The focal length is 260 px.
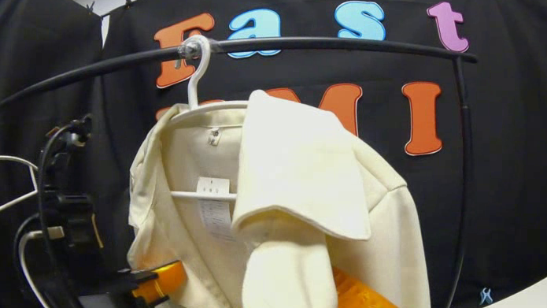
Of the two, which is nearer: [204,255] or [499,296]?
[204,255]

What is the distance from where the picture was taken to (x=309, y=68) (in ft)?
2.896

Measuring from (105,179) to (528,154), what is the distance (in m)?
2.010

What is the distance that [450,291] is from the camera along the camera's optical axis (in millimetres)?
391

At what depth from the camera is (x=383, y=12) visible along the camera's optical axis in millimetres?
806

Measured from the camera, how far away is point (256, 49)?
0.277 metres

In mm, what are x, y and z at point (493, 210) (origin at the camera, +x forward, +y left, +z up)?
(831, -1039, -322)

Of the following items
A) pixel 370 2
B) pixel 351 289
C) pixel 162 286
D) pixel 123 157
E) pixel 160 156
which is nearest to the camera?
pixel 351 289

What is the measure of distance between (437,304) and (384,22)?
1681mm

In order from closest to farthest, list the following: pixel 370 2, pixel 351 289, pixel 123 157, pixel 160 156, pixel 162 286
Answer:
pixel 351 289 → pixel 162 286 → pixel 160 156 → pixel 370 2 → pixel 123 157

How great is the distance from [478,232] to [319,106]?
1.031 metres

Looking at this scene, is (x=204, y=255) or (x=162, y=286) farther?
(x=204, y=255)

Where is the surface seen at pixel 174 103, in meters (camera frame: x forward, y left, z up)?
(0.977, 0.422, 0.234)

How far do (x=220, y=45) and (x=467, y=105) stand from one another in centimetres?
40.4

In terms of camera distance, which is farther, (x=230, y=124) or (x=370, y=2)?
(x=370, y=2)

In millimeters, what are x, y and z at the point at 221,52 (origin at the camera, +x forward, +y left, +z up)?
(272, 66, 135)

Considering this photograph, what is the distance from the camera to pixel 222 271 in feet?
0.946

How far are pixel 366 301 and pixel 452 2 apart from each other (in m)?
1.338

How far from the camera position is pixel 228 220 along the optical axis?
0.266 metres

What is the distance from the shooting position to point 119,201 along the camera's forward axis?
98.1 cm

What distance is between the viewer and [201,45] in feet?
0.802

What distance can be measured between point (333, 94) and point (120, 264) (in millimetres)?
1226

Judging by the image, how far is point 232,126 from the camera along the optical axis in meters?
0.271
